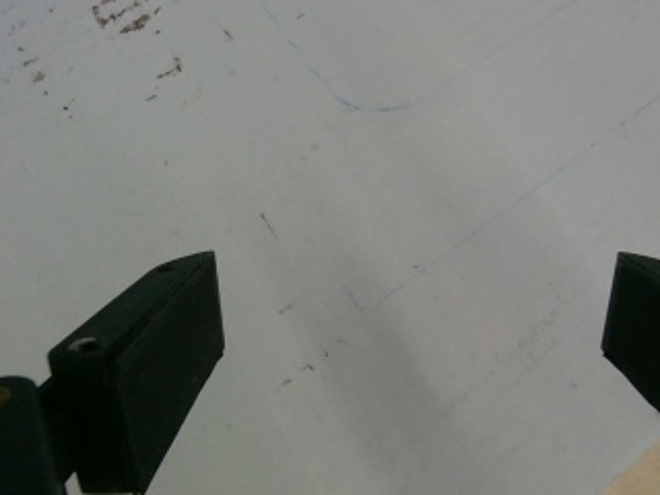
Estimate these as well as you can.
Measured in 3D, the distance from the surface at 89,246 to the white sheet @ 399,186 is 0.146 metres.
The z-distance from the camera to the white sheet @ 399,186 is 0.216 metres.
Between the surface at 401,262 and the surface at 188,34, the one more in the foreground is the surface at 401,262.
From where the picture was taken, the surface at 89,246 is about 0.215 metres away.
